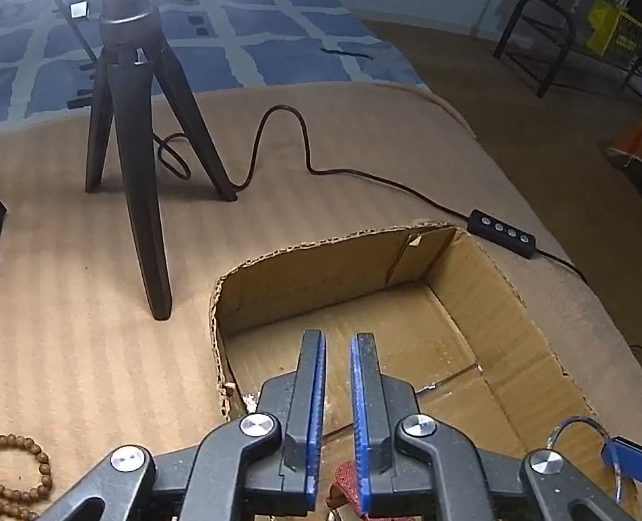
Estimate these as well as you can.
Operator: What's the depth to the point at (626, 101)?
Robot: Approximately 1.912 m.
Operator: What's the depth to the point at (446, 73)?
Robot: Approximately 1.366 m.
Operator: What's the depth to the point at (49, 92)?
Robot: Approximately 0.376 m.
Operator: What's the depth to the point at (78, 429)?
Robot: Approximately 0.193 m.
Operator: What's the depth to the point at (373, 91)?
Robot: Approximately 0.475 m.
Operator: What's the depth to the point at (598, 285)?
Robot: Approximately 0.855 m.
